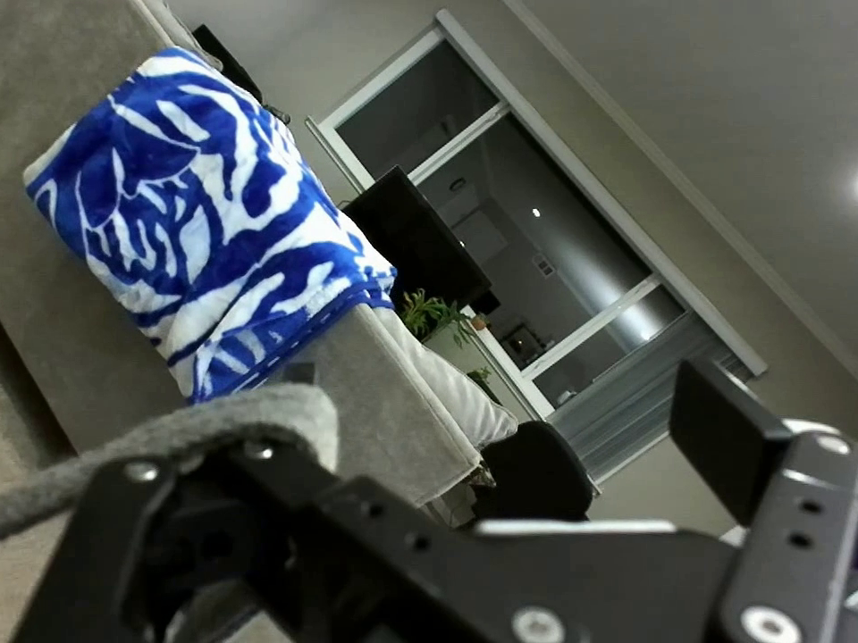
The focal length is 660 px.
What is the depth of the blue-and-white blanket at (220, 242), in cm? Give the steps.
True span: about 57.0 cm
Opposite edges: (107, 98), (301, 345)
Apparent span = sqrt((301 - 107)^2 + (345 - 98)^2) = 314 px
Depth = focal length * true span / apparent span = 660 * 57.0 / 314 = 119.8 cm
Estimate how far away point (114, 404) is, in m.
1.291
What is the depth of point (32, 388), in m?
1.511
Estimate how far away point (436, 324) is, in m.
3.810
